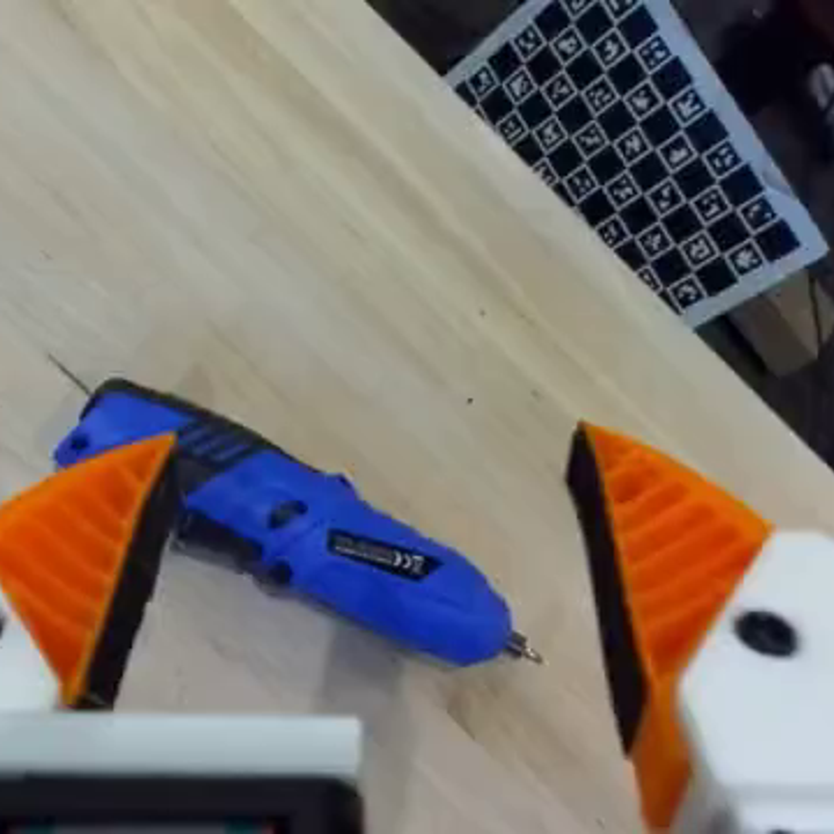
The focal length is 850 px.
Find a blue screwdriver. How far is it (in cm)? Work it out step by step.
Position in the image: (293, 529)
Edges: (278, 589), (337, 473)
Apparent size = √((337 − 278)² + (589 − 473)²) = 130 px
True size ≈ 5.4 cm
Distance from the camera = focal length × true size ÷ apparent size = 850 × 5.4 ÷ 130 = 35.3 cm
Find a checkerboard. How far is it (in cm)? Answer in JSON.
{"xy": [638, 140], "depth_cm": 141.3}
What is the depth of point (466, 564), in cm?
36.5
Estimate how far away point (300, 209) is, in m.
0.452
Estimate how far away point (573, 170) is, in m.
1.498
